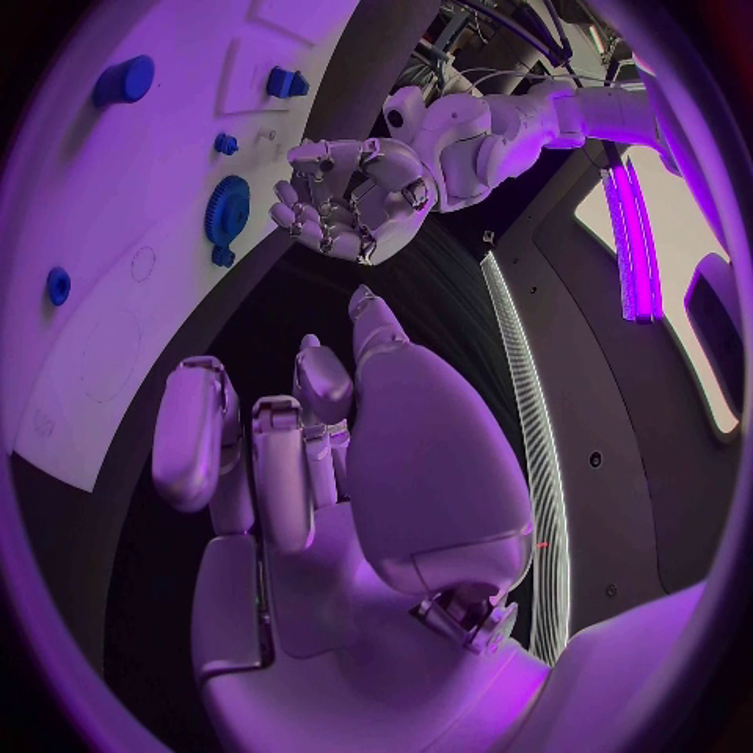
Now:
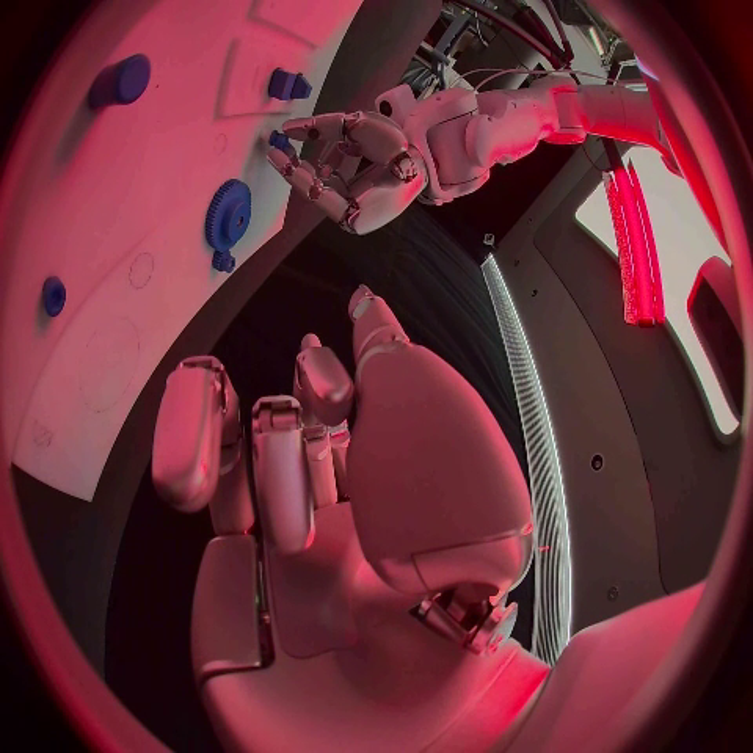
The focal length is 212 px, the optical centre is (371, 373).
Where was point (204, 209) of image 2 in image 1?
[204, 204]
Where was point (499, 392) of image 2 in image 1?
[499, 391]
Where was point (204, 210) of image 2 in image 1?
[204, 206]
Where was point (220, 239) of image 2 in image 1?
[219, 234]
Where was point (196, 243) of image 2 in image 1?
[197, 238]
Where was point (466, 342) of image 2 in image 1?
[465, 339]
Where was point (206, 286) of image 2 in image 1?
[205, 280]
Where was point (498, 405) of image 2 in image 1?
[497, 403]
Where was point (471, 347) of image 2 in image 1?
[470, 344]
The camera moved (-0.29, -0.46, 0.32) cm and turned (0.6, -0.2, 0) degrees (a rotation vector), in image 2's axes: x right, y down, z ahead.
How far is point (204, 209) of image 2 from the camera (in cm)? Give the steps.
Same point in image 1: (204, 204)
Lens distortion: too large to triangulate
Estimated depth ≈ 13.0 cm
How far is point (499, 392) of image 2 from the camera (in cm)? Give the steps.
Same point in image 1: (499, 391)
Lens distortion: too large to triangulate
Estimated depth ≈ 143.9 cm
